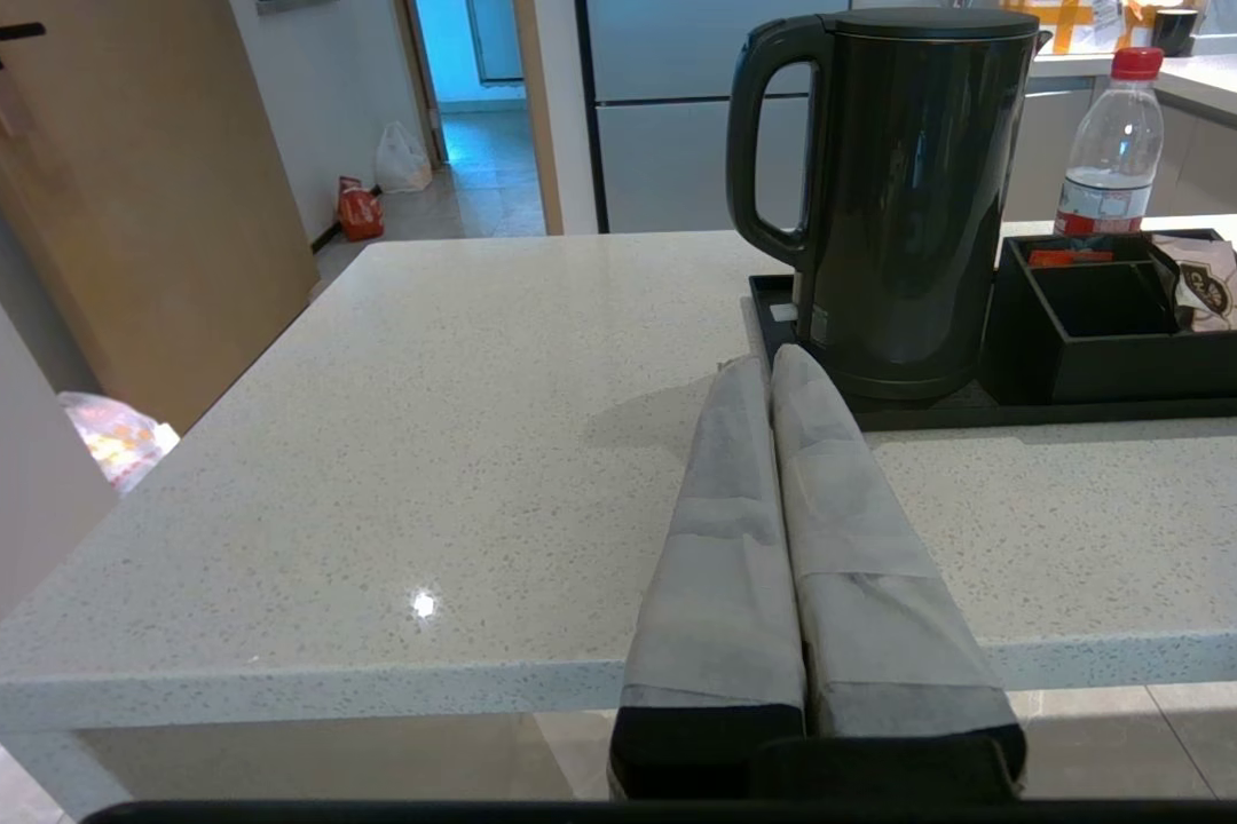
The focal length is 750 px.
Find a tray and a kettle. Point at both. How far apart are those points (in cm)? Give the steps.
Tray: pixel (975, 407), depth ≈ 52.4 cm
Kettle: pixel (888, 250), depth ≈ 50.3 cm
Gap across the image ≈ 12.4 cm
Depth gap = 52.4 − 50.3 = 2.1 cm
Distance = √(gap across the image² + depth gap²) = √(12.4² + 2.1²) = 12.6 cm
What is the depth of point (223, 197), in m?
2.482
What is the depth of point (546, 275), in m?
0.785
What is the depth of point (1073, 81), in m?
2.015
